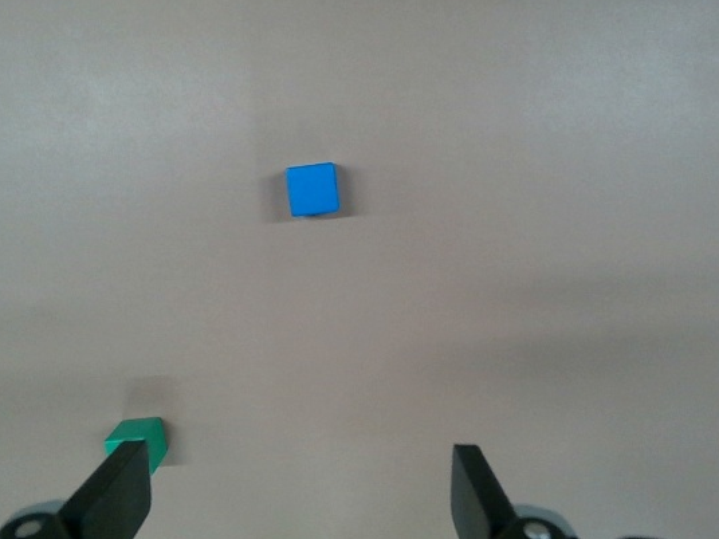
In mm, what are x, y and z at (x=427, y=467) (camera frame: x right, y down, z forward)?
(83, 244, 643)

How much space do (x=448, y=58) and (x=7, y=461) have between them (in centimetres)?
71.6

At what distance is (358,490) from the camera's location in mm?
648

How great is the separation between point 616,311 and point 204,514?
0.561 m

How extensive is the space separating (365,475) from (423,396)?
0.126m

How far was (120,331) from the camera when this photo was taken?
0.600 m

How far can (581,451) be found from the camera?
642mm

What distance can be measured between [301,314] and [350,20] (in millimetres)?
322

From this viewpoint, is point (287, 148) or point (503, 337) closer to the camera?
point (287, 148)

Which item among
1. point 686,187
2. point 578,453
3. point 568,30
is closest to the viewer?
point 568,30

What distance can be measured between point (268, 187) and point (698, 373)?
21.52 inches

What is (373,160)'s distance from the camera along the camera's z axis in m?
0.566

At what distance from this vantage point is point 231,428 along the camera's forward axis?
628mm

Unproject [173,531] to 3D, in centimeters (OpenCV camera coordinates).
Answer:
(-24.0, 33.9, 65.7)

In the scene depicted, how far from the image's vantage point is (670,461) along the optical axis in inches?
25.49

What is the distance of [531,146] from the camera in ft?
1.857

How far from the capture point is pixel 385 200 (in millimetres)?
575

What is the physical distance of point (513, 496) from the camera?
0.654 metres

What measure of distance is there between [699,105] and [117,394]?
0.734 m

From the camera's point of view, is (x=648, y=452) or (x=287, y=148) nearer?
(x=287, y=148)

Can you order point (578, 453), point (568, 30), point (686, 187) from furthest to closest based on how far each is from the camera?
point (578, 453) > point (686, 187) > point (568, 30)

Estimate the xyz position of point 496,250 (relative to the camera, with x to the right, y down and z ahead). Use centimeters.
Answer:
(15.4, -2.2, 58.8)

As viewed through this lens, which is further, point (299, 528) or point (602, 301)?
point (299, 528)
